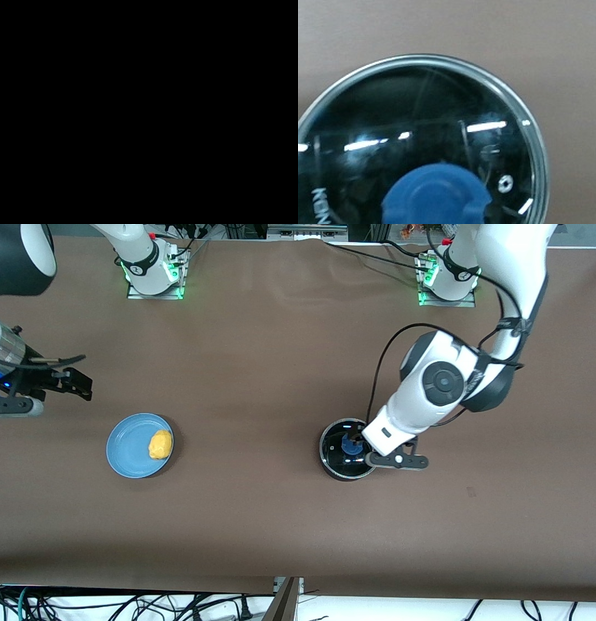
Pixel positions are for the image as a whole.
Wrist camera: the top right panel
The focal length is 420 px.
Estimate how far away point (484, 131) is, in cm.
26.6
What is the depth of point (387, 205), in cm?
21.0
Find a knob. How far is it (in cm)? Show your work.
Pixel: (435, 221)
Endpoints: (381, 220), (484, 223)
Apparent span = √((484 − 381)² + (223 − 220)²) = 103 px
True span ≈ 5.2 cm
Depth = focal length × true span / apparent span = 420 × 5.2 / 103 = 21.2 cm
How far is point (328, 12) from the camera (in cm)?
32.8
